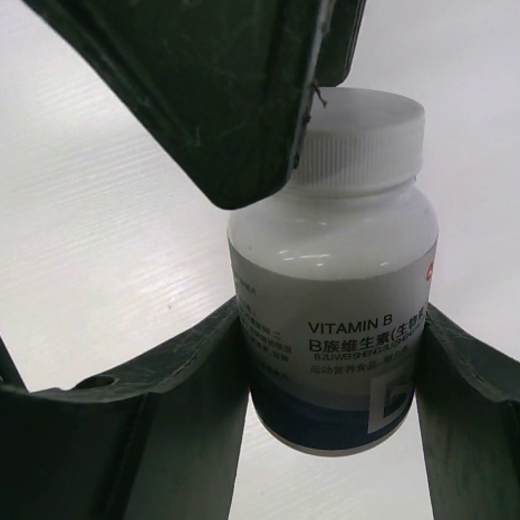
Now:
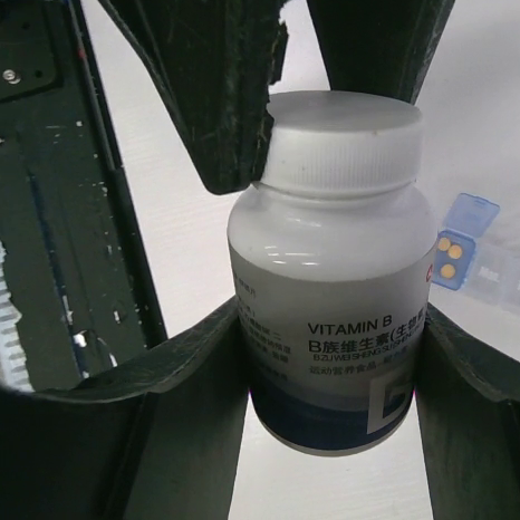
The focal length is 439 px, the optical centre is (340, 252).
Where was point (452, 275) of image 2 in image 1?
hidden
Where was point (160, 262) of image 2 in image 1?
[11, 324]
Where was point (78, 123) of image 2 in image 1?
out of view
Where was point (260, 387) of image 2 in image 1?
on the gripper
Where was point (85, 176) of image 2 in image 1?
out of view
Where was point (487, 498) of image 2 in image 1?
on the gripper
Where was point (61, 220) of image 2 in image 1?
out of view
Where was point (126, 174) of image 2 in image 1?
out of view
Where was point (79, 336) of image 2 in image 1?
out of view
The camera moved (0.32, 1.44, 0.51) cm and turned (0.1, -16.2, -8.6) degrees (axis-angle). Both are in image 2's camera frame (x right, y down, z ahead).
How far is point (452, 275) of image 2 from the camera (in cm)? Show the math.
Match in image 1: hidden, so can't triangulate
Depth ≈ 32.4 cm
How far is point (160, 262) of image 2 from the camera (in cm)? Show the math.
Match in image 1: (11, 324)
Lens distortion: too large to triangulate
Depth ≈ 35.0 cm
